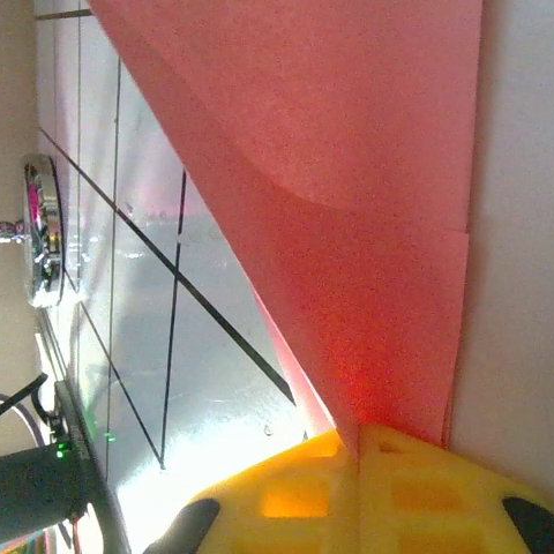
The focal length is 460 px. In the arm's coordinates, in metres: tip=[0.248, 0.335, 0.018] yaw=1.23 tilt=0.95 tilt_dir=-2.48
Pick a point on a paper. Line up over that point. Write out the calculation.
Paper: at (315, 118)
Where the gripper would land: (383, 441)
Gap right in the picture ≈ -0.002 m
Gap up in the picture ≈ 0.067 m
Picture right, in the arm's axes = (cos(yaw), sin(yaw)) = (cos(1.23), sin(1.23)) = (0.334, 0.942)
Picture up, in the arm's axes = (-sin(yaw), cos(yaw)) = (-0.942, 0.334)
Move = gap right × picture right + gap up × picture up = -0.002 × (0.334, 0.942) + 0.067 × (-0.942, 0.334) = (-0.064, 0.020) m
Goal = tip + move = (0.248, 0.335) + (-0.064, 0.020) = (0.184, 0.355) m
Length of the move = √((-0.064)² + 0.020²) = 0.067 m
Lined up already (within 0.02 m)? 0.067 ≥ 0.02, so no
